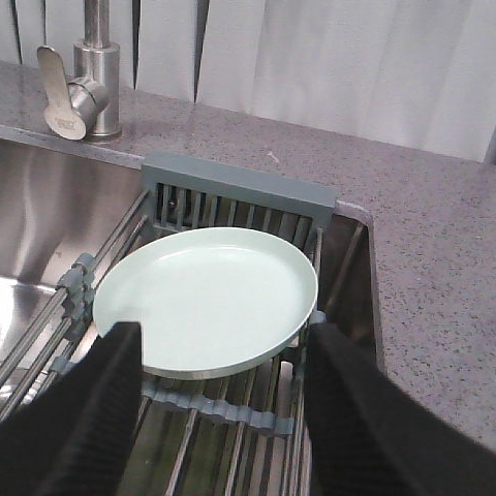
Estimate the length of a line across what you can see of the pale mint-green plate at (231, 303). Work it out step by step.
Real span ≈ 17.5 cm
Opposite edges: (93, 303), (315, 303)
Span in pixels = 315 - 93 = 222 px
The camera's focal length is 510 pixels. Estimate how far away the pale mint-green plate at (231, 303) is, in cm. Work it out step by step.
Distance from the camera = focal length * real span / span in pixels = 510 * 17.5 / 222 = 40.2 cm
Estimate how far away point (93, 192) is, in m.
0.540
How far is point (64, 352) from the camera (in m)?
0.370
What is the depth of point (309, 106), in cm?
64.3
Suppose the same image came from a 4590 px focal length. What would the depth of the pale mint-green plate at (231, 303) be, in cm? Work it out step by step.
Distance from the camera = focal length * real span / span in pixels = 4590 * 17.5 / 222 = 361.8 cm
